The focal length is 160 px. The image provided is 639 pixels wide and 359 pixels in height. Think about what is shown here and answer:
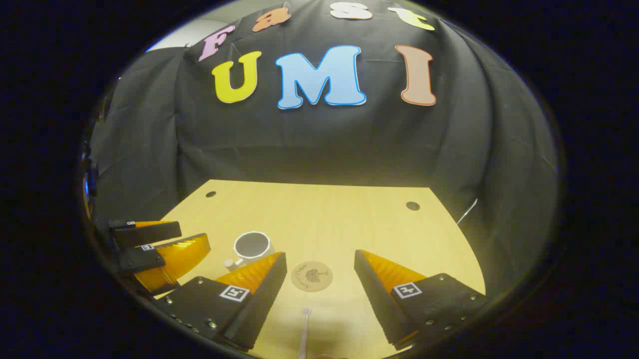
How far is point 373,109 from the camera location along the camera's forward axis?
0.499 metres

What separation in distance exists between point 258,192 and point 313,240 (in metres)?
0.375

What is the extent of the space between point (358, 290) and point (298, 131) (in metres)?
0.608

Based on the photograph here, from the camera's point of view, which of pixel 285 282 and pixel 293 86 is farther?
pixel 293 86

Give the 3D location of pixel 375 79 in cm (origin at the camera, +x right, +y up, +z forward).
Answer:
(19.5, 41.8, 42.8)

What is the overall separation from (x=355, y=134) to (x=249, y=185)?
541mm

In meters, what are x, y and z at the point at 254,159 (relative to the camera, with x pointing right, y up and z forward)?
(-0.307, 0.128, 0.703)

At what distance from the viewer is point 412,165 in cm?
60.4

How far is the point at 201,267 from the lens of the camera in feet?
0.911

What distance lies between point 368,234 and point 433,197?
1.190 feet

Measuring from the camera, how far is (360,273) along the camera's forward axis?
12.0 centimetres

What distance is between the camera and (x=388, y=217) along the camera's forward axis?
1.502 ft

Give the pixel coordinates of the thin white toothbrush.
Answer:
(304,333)

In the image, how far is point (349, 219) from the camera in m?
0.468

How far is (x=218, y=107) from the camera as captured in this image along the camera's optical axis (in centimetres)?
56.2

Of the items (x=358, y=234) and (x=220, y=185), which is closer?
(x=358, y=234)

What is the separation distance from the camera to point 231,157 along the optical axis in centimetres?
71.4

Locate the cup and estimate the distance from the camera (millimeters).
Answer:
(251, 245), 299 millimeters

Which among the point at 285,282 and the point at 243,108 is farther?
the point at 243,108
